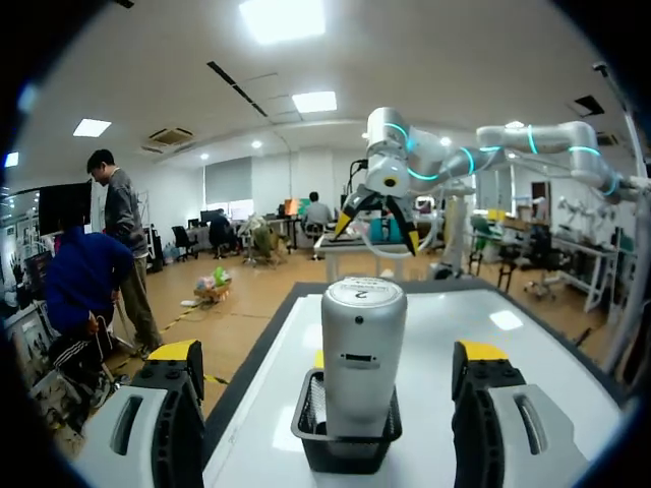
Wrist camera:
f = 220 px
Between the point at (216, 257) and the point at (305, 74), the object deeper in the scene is the point at (216, 257).
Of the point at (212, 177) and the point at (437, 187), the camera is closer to the point at (437, 187).
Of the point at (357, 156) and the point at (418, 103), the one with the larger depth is the point at (357, 156).
